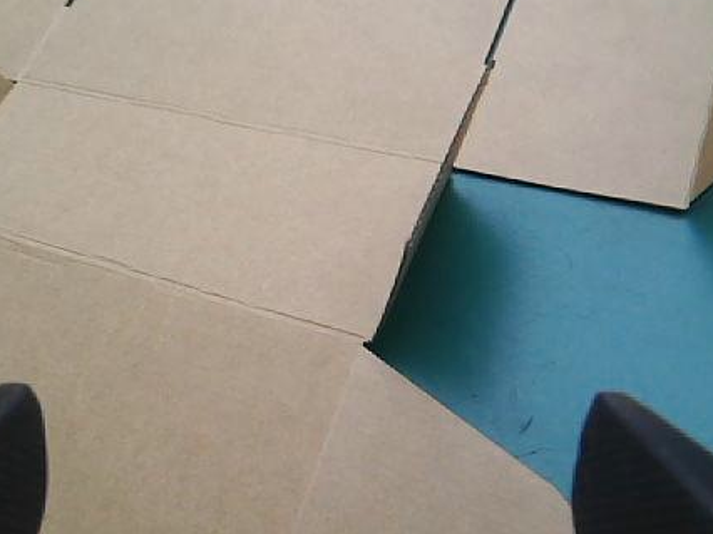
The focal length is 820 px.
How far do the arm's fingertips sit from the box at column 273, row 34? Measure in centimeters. Approximately 37.1 centimetres.
